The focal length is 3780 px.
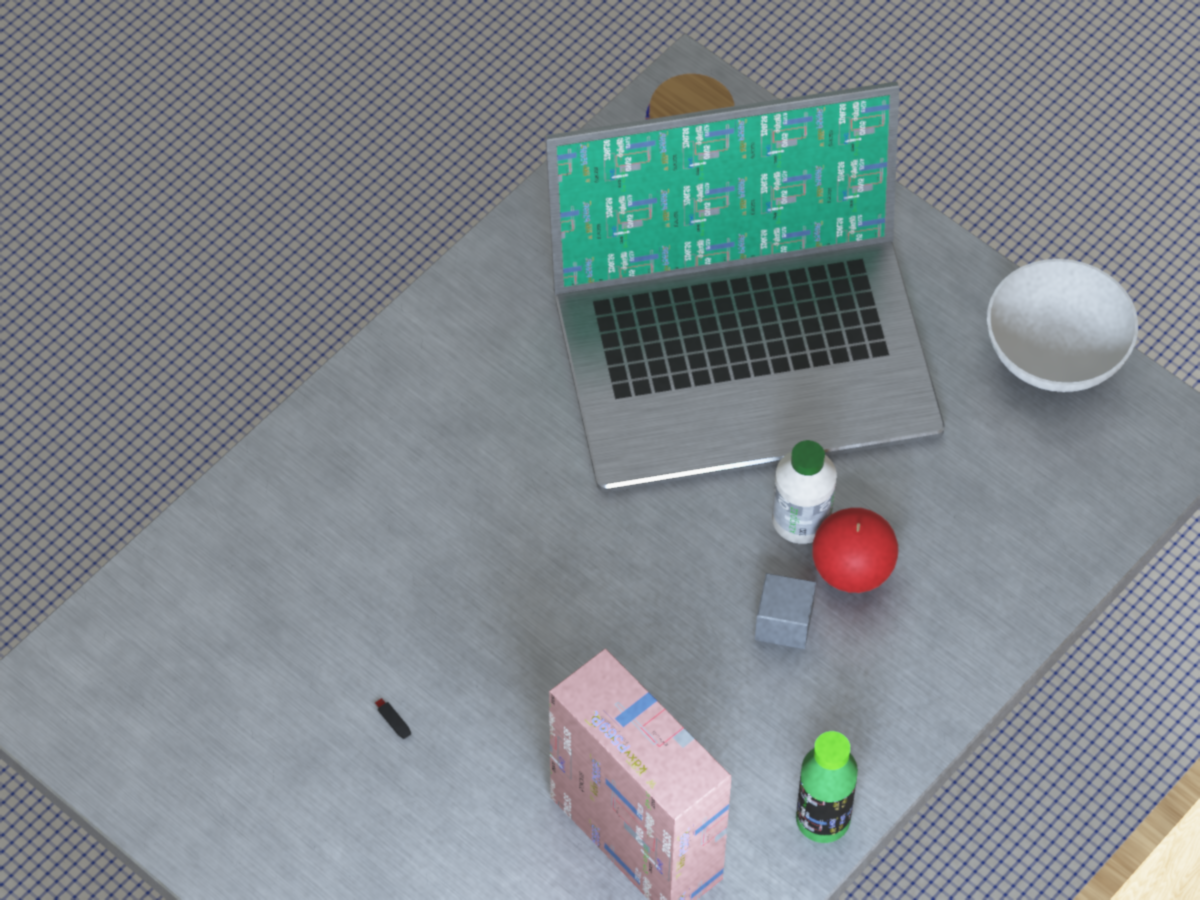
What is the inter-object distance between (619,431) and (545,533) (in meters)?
0.124

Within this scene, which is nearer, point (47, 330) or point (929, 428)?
point (929, 428)

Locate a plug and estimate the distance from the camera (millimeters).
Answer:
[393,718], 3364 millimeters

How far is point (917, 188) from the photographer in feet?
15.796

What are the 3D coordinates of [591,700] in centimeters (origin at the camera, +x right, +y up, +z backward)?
(-0.7, -20.9, -315.2)

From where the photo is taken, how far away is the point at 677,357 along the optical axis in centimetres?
355.5

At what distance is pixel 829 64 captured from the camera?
491.6cm

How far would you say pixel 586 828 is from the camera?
330.0 centimetres

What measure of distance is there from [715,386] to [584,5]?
152.2cm

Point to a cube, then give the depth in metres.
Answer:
(785, 611), 3.377 metres

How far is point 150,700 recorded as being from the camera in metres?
3.378

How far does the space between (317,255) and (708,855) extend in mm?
1706

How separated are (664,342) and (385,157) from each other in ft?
4.404

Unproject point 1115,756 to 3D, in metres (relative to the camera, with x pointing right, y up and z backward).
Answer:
(0.600, -0.357, -4.398)

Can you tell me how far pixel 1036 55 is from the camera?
492.6cm

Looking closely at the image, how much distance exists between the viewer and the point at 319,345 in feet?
15.374

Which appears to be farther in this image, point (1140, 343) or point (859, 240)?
point (1140, 343)

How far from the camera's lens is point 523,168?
190.04 inches
